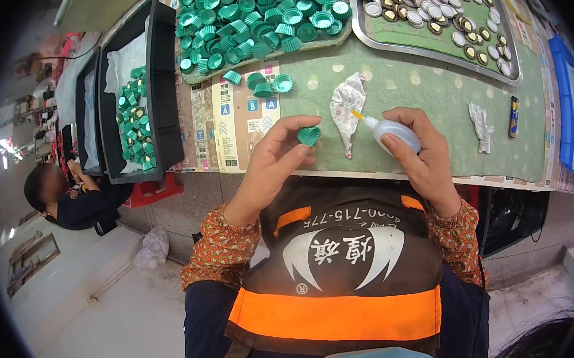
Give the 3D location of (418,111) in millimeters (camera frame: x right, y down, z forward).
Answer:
(150, -80, 188)

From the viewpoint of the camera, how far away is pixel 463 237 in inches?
7.71

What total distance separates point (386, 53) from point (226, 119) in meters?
0.30

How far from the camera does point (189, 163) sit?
42.4cm

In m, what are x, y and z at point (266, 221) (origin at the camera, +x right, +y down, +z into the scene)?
(-0.052, 0.108, 0.510)

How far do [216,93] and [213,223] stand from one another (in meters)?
0.24

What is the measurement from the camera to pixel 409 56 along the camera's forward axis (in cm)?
23.1

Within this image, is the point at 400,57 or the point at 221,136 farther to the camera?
the point at 221,136

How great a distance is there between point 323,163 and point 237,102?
0.628ft

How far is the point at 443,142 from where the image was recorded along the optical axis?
17.7cm

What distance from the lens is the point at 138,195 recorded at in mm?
1060

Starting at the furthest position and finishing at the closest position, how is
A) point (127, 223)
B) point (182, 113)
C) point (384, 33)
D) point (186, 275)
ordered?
point (127, 223), point (182, 113), point (186, 275), point (384, 33)

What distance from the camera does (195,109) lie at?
0.38 metres

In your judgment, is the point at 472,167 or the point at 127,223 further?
the point at 127,223

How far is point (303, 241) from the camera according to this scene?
0.880 feet

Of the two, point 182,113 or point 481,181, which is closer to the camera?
point 481,181

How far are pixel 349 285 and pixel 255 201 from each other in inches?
6.33

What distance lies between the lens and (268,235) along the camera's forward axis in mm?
494

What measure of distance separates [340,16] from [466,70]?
0.23 metres

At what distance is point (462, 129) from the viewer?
0.23 metres

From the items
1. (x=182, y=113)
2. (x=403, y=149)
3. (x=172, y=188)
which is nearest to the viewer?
(x=403, y=149)

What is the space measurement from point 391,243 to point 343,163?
0.504ft

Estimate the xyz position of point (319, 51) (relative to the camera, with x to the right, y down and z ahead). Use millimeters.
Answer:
(50, -206, 276)
